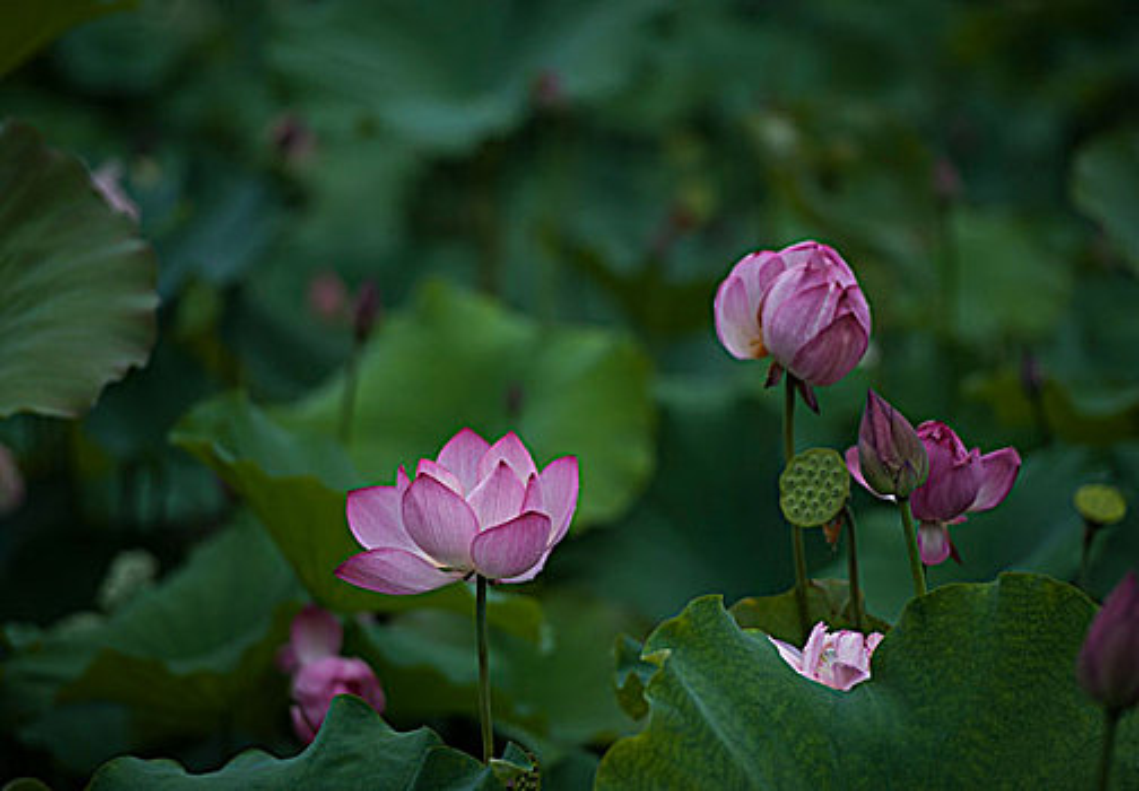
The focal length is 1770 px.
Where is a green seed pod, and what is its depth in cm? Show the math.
Pixel: (814, 487)
Edges: (798, 525), (832, 450)
Span in pixels = sqrt((832 - 798)^2 + (525 - 450)^2) = 82 px
Real span: about 5.8 cm
Distance = focal length * real span / span in pixels = 1770 * 5.8 / 82 = 125.2 cm
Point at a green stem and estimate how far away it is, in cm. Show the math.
Pixel: (794, 527)
Edges: (787, 374), (805, 640)
Span in pixels = sqrt((805 - 787)^2 + (640 - 374)^2) = 267 px
Real span: about 20.0 cm
Distance = focal length * real span / span in pixels = 1770 * 20.0 / 267 = 132.6 cm
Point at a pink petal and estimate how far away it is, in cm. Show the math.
Pixel: (394, 572)
Edges: (340, 568), (459, 577)
Span in pixels = sqrt((459 - 340)^2 + (577 - 568)^2) = 119 px
Real span: about 8.2 cm
Distance = focal length * real span / span in pixels = 1770 * 8.2 / 119 = 122.0 cm
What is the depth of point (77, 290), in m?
1.60
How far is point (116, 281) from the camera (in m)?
1.61
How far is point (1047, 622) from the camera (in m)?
1.23
